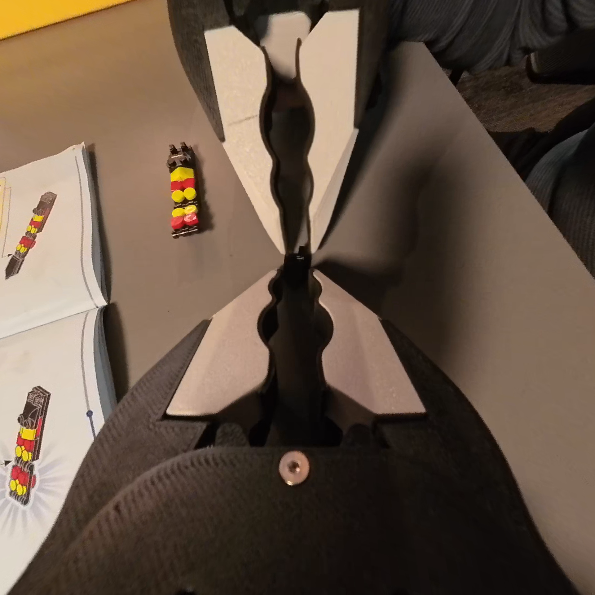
Work out which of pixel column 38, row 504 and pixel column 156, row 165 is closer to the camera.
Answer: Pixel column 38, row 504.
Estimate how far from the lens pixel column 209, row 433 is. (in cm) No need to be exact.
Answer: Approx. 6 centimeters.
So how far away from us is pixel column 487, row 436 in this picture? (in cm) No need to be exact.
Answer: Approx. 6 centimeters.
does pixel column 333, row 392 sit further than 16 centimeters away from the lens
Answer: No.
Please tell me the depth of pixel column 477, row 236 as seen from the camera. (in cm) No need to be exact.
Answer: Approx. 16 centimeters.
quick q: pixel column 54, row 469 under 26 centimeters from the cam?
Answer: Yes.
